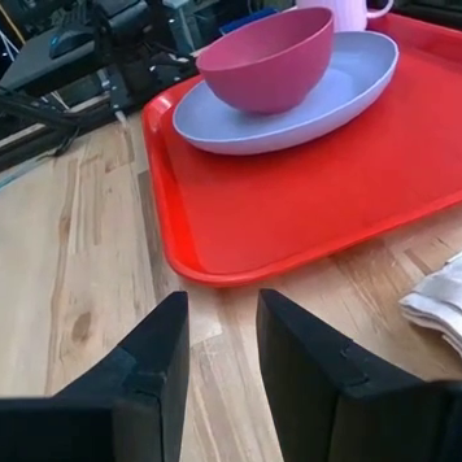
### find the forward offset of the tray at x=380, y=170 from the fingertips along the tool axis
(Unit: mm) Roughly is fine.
253

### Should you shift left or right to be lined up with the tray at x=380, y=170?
right

